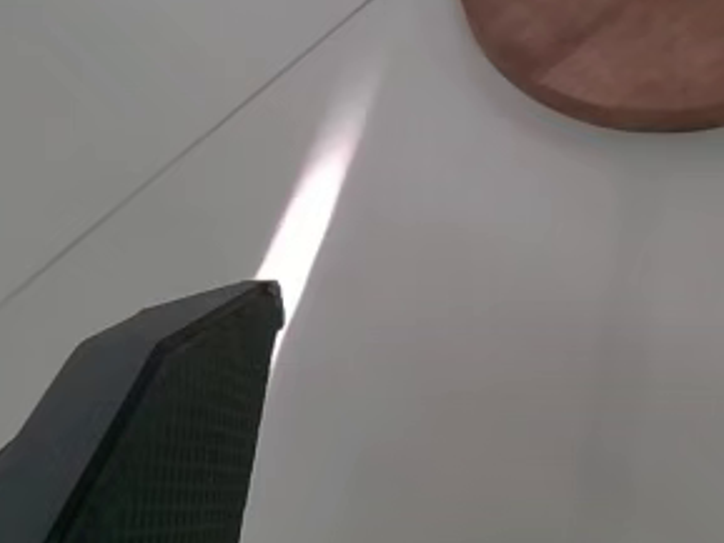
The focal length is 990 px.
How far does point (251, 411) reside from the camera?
9.7cm

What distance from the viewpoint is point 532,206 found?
0.724 feet

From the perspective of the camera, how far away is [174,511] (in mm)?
77

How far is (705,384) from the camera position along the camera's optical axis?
0.607ft

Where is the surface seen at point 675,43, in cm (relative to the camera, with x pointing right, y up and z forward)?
(7.2, 5.3, 22.0)

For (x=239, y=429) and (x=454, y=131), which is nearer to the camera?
(x=239, y=429)

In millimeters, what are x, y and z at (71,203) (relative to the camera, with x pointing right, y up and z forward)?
(-73, 17, 265)

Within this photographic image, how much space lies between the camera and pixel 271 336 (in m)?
0.103

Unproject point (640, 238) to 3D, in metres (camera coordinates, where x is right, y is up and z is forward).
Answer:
(0.060, 0.007, 0.208)

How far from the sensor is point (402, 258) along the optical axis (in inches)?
8.86

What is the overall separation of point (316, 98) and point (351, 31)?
2.2 cm

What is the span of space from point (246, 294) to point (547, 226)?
0.133 metres

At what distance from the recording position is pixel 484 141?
0.233 m

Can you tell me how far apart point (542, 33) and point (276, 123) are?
70 millimetres

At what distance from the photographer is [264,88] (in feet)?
0.861

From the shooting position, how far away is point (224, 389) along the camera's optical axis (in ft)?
0.291

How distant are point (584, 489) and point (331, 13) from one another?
0.149 meters

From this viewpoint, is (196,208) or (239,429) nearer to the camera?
(239,429)

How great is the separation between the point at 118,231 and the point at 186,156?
0.98 inches

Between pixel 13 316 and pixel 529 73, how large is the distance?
0.137m

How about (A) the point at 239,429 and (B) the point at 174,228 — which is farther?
(B) the point at 174,228
